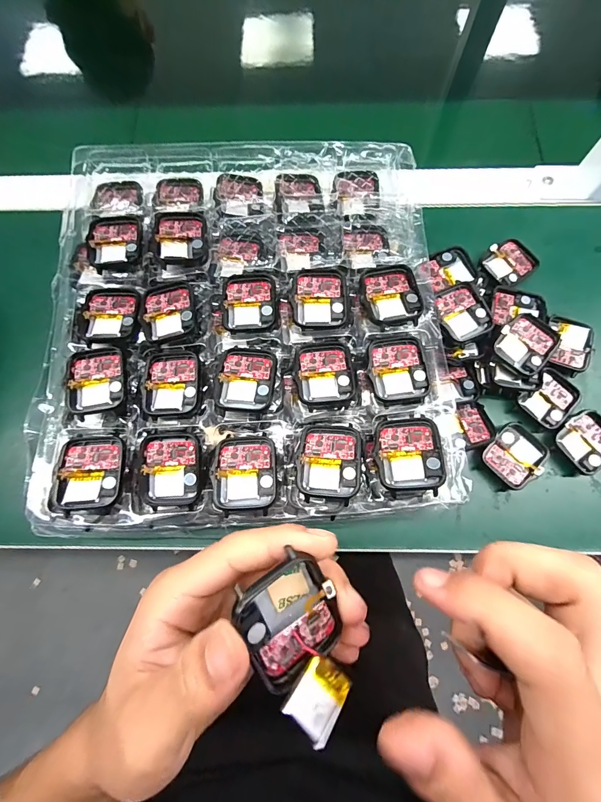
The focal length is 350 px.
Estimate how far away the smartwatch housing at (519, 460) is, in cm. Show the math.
Opposite edges: (497, 432), (541, 474)
Actual span ~ 4.5 cm
Span in pixels = sqrt((541 - 497)**2 + (474 - 432)**2) = 61 px
Depth = focal length * actual span / span in pixels = 350 * 4.5 / 61 = 25.8 cm
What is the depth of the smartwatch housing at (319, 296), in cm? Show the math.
Opposite edges: (319, 270), (319, 329)
Actual span ~ 4.2 cm
Span in pixels = 329 - 270 = 59 px
Depth = focal length * actual span / span in pixels = 350 * 4.2 / 59 = 24.9 cm
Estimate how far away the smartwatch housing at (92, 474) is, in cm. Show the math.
Opposite edges: (90, 438), (90, 510)
Actual span ~ 4.3 cm
Span in pixels = 510 - 438 = 72 px
Depth = focal length * actual span / span in pixels = 350 * 4.3 / 72 = 20.9 cm
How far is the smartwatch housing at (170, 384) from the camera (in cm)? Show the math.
Opposite edges: (170, 353), (170, 416)
Actual span ~ 4.1 cm
Span in pixels = 416 - 353 = 63 px
Depth = focal length * actual span / span in pixels = 350 * 4.1 / 63 = 22.8 cm
